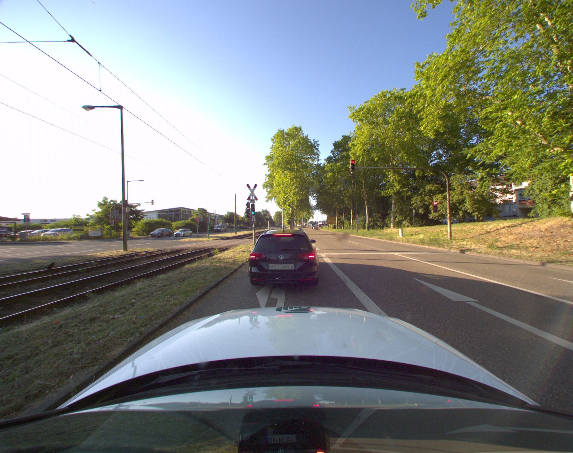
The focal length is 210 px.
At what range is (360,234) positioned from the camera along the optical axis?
3083 centimetres

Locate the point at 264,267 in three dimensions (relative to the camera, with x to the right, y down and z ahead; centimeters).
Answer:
(-61, 97, 498)

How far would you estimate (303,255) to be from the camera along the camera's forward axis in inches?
193

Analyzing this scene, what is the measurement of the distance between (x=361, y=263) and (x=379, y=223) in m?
45.3

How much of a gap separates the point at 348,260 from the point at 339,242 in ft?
34.6

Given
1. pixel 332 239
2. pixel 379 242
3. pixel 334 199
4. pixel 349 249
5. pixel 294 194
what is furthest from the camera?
pixel 334 199

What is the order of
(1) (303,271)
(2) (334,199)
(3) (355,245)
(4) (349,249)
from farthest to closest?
(2) (334,199) → (3) (355,245) → (4) (349,249) → (1) (303,271)

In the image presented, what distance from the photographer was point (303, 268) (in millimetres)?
4794

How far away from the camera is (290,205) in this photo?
4166 cm

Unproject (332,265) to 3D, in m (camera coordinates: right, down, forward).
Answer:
(1.63, 1.53, 8.31)

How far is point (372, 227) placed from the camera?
54.7 metres

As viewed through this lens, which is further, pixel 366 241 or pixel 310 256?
pixel 366 241

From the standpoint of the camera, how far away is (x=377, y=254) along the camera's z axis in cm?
1132

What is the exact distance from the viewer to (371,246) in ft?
52.0

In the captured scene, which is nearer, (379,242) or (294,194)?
(379,242)

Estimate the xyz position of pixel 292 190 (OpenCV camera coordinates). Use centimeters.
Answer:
(38, -555, 3463)

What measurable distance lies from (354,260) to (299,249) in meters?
5.42

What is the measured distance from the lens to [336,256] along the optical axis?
10420mm

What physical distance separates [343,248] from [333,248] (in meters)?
0.70

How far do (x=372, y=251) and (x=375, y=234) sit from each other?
51.8 ft

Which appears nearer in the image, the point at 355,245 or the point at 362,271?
the point at 362,271

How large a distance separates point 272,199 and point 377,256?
186 feet

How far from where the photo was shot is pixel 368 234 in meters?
28.6
